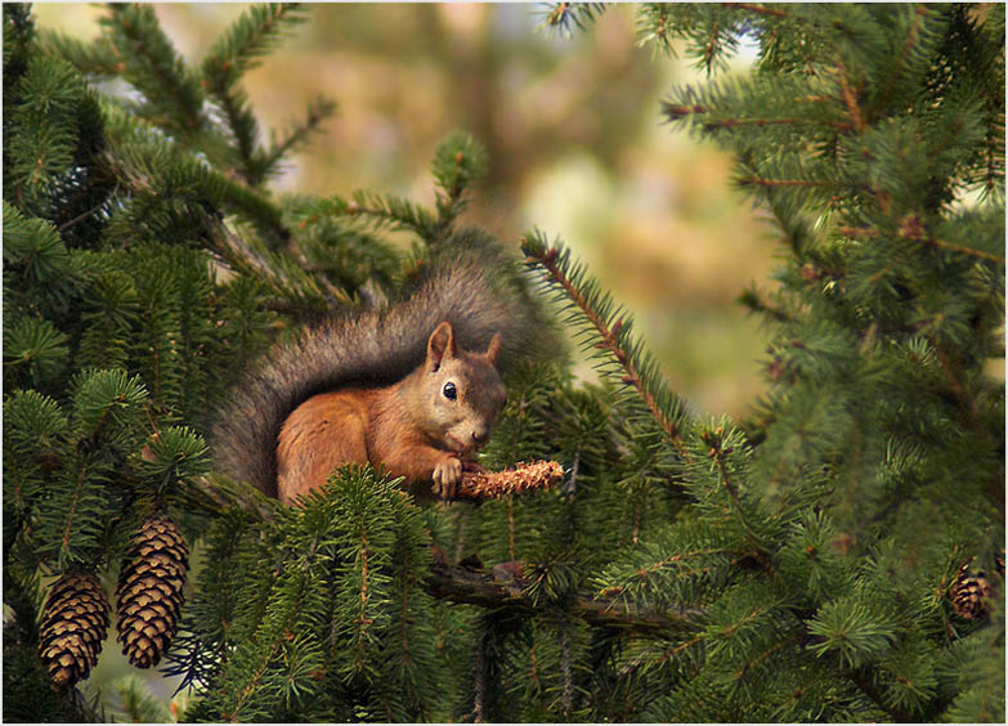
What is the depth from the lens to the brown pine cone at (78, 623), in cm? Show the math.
Edges: (83, 571), (64, 688)
Physical size across the view ≈ 7.0 cm
Size in the image = √((83 − 64)² + (688 − 571)²) = 119 px
Focal length ≈ 13120 px
Depth = focal length × physical size / size in the image = 13120 × 7.0 / 119 = 771.8 cm
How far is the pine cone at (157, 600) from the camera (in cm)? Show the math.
Edges: (164, 514), (140, 669)
Physical size across the view ≈ 9.4 cm
Size in the image = √((164 − 140)² + (669 − 514)²) = 157 px
Depth = focal length × physical size / size in the image = 13120 × 9.4 / 157 = 785.5 cm
